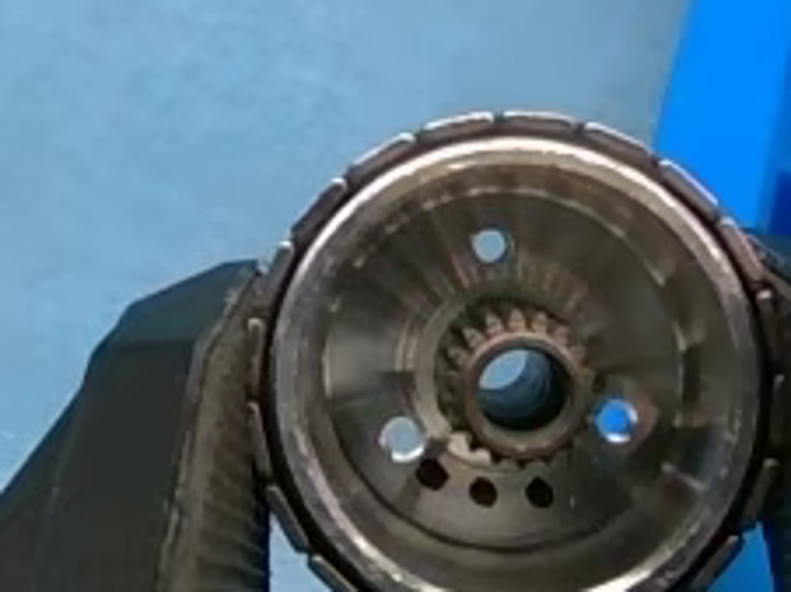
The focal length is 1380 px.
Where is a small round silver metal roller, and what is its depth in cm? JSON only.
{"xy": [610, 366], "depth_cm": 9.3}
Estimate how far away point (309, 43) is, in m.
0.254
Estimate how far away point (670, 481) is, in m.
0.090
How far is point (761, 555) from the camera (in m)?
0.116
